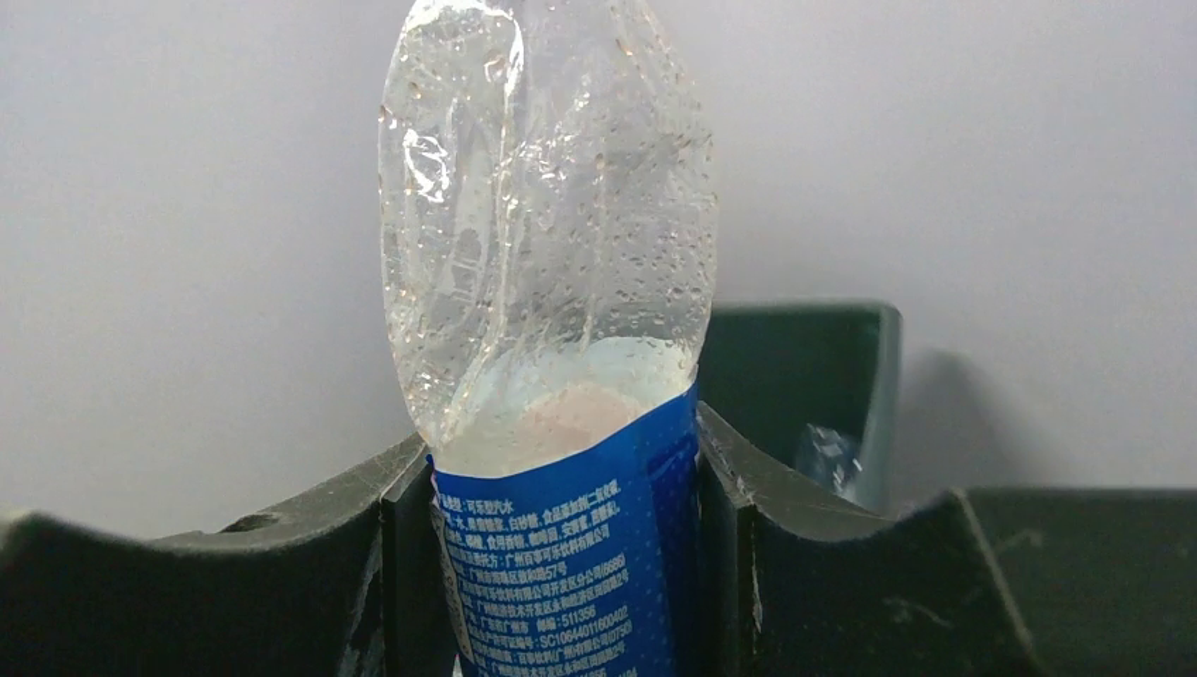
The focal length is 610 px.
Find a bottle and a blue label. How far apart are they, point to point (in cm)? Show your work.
Bottle: pixel (546, 184), depth: about 8.9 cm
Blue label: pixel (566, 535), depth: about 8.7 cm
Offset in the image plane: about 5.0 cm
Depth offset = 8.9 - 8.7 = 0.2 cm
Distance = sqrt(offset in the image plane^2 + depth offset^2) = sqrt(5.0^2 + 0.2^2) = 5.0 cm
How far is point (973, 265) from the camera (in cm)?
37.4
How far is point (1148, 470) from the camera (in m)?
0.339
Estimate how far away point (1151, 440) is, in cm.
33.2
